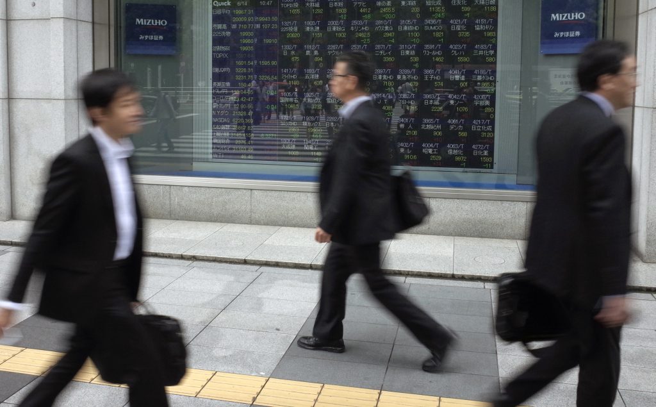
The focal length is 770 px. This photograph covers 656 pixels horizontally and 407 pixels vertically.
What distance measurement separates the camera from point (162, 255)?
24.7ft

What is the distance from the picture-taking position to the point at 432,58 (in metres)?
8.41

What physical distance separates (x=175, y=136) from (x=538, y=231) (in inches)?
265

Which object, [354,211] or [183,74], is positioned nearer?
[354,211]

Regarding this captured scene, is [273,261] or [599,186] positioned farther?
[273,261]

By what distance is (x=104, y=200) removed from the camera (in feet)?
9.68

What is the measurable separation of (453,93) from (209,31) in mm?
2942

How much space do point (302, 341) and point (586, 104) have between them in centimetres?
263

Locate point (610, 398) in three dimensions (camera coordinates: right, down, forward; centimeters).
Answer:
(114, 79, 311)

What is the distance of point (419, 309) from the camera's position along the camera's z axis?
4574 millimetres

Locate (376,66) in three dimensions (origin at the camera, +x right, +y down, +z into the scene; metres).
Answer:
(0.54, -1.53, 8.59)

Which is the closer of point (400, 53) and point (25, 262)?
point (25, 262)

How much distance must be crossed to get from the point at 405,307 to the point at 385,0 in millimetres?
4842

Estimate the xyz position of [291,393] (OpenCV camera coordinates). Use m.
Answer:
(-0.20, 1.04, 4.23)

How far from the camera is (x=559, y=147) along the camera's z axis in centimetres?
305

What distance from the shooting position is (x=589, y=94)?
313 centimetres

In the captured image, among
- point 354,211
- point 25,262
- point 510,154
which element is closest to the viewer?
point 25,262

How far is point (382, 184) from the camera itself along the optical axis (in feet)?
14.8

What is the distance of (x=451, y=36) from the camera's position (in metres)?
8.34

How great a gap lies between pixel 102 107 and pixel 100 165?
250mm

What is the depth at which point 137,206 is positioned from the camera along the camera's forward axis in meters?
3.18

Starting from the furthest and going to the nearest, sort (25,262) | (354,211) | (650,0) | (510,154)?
(510,154)
(650,0)
(354,211)
(25,262)

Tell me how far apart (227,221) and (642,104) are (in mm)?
4597
